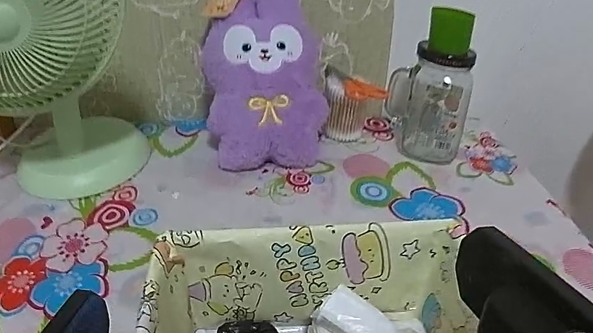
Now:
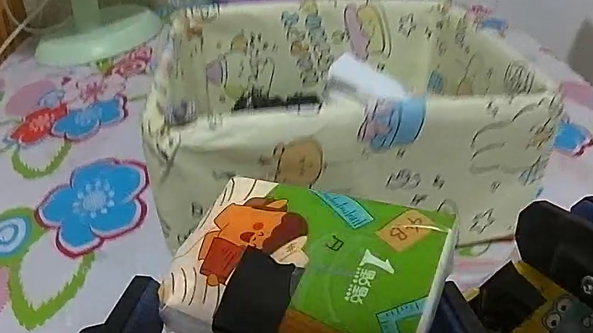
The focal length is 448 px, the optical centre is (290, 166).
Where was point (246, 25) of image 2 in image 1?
[232, 253]
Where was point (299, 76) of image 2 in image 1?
[288, 299]
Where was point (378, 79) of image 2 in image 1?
[371, 319]
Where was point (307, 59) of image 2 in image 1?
[297, 285]
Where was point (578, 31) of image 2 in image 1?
[586, 144]
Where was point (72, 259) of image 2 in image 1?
out of view
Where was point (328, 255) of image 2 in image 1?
out of view
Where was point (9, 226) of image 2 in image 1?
out of view
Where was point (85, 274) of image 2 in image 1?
out of view
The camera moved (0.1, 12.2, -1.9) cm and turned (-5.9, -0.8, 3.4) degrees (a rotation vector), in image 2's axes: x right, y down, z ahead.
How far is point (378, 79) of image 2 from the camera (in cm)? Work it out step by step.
Same point in image 1: (371, 319)
Lens distortion: too large to triangulate
Depth by eye ≈ 28.4 cm
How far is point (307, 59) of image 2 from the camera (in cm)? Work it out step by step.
Same point in image 1: (297, 285)
Lens distortion: small
With the camera's turn undone = (297, 285) rotated by (5.9, 0.8, -3.4) degrees = (309, 236)
Shift in y = 236 - 59 = 177 px
Pixels from centre = 236 - 166 = 70 px
Depth = (focal length · move down - pixels from centre · move ahead) / shift = (448 · 12.2 - 70 · (-1.9)) / 177 = (5465.6 - (-133)) / 177 = 5598.6 / 177 = 31.6 cm
